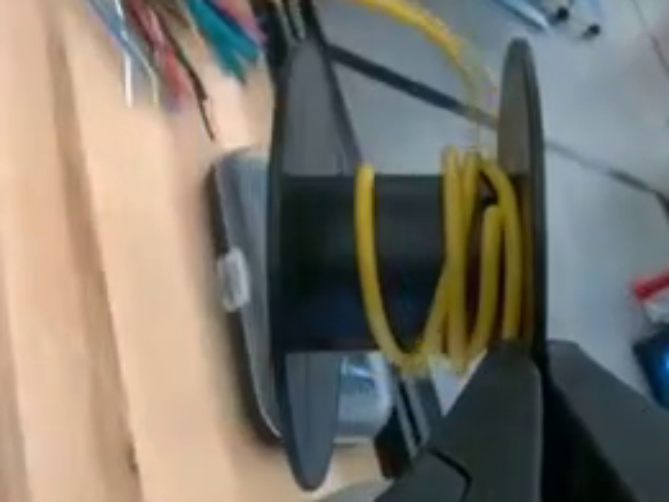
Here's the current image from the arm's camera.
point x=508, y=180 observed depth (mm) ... 123
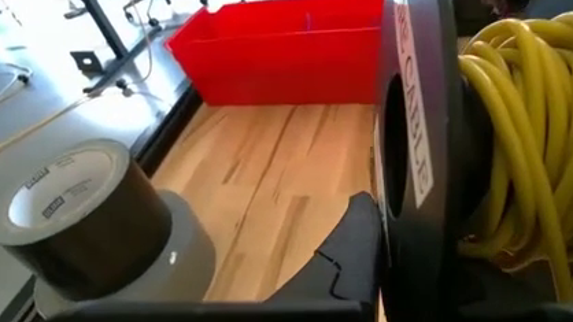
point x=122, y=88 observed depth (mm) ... 2757
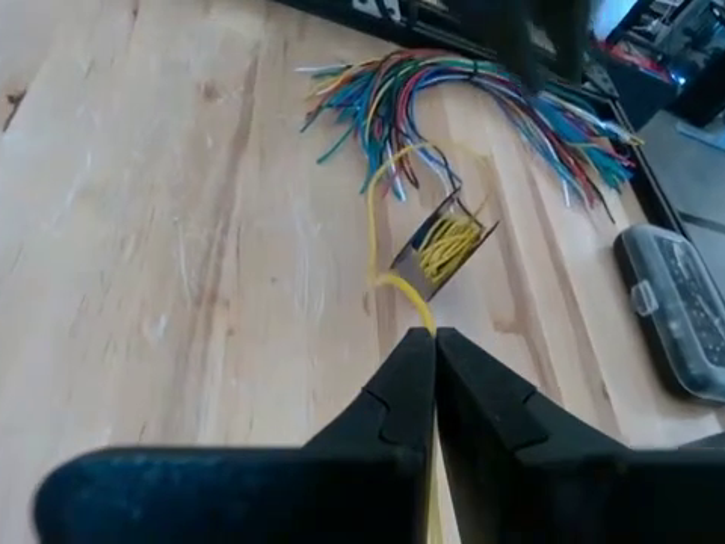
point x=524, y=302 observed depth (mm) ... 355
